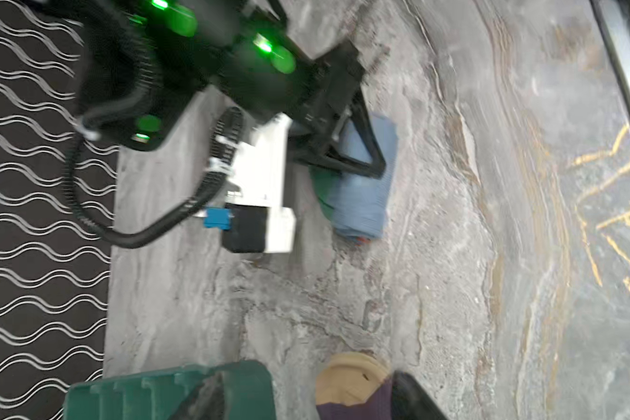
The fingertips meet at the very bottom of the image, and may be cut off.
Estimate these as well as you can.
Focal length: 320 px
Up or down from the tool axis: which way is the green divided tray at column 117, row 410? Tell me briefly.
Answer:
The gripper should go down.
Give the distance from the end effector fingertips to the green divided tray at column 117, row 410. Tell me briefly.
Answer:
0.427 meters.
